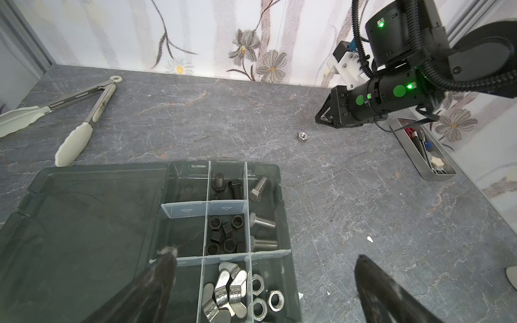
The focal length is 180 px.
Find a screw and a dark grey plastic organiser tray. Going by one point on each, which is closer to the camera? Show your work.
Screw: pixel (255, 220), depth ≈ 31.6 cm
Dark grey plastic organiser tray: pixel (72, 253), depth ≈ 25.7 cm
Compare the depths: 25.7 < 31.6
Closer: dark grey plastic organiser tray
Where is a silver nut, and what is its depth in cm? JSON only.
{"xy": [302, 136], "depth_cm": 47.7}
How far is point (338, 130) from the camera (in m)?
0.528
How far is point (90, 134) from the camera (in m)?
0.354
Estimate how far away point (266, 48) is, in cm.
55.2
